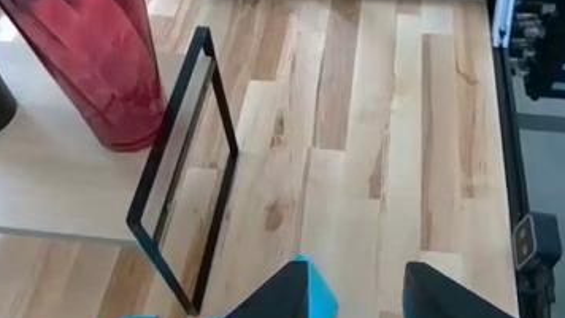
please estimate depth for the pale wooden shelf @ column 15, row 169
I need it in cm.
About 42.4 centimeters.

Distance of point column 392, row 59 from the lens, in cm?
Somewhere near 68.8 centimeters.

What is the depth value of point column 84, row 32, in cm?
Roughly 32.4 centimeters.

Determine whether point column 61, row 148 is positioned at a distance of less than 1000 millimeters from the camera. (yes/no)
Yes

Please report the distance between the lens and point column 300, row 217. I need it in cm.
I'd say 55.0 centimeters.

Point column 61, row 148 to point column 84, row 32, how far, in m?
Best guess: 0.142 meters.

